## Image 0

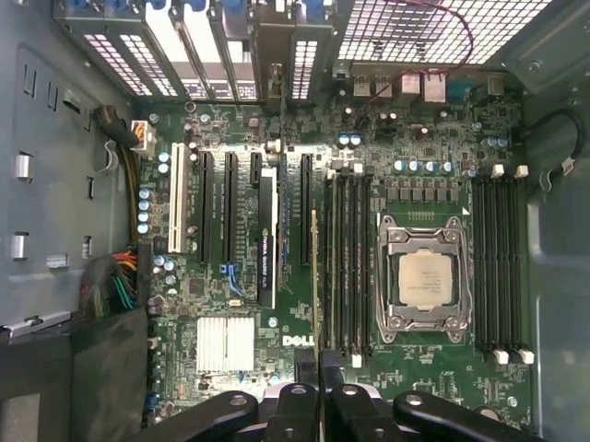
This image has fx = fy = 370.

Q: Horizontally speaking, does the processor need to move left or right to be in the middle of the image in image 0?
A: left
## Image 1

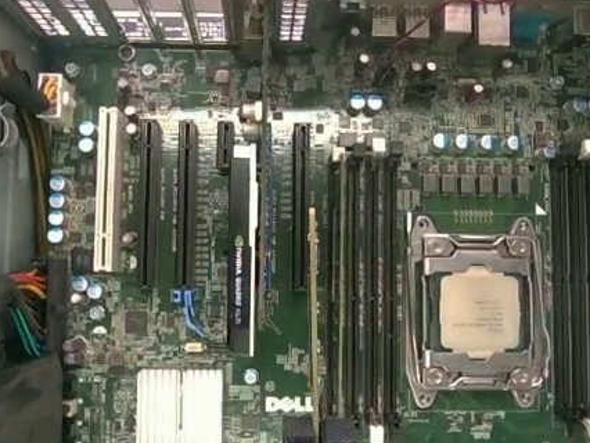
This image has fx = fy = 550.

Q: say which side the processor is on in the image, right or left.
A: right
